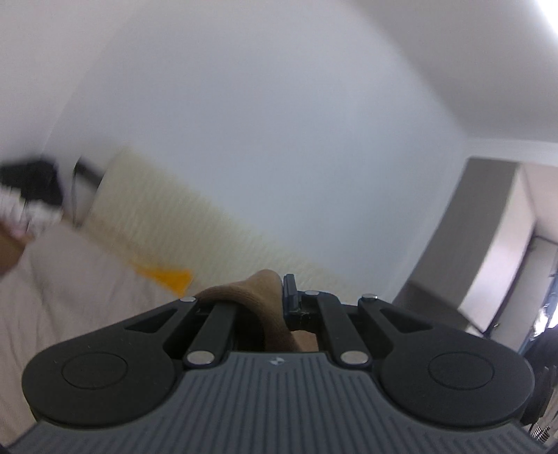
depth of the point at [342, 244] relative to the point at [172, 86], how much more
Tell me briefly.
Something like 0.50 meters.
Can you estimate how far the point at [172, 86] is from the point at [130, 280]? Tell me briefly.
Somewhere around 0.96 meters.
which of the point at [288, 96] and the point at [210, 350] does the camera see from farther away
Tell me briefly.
The point at [288, 96], by depth.
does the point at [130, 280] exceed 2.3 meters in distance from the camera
no
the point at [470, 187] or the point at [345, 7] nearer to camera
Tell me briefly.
Going with the point at [345, 7].
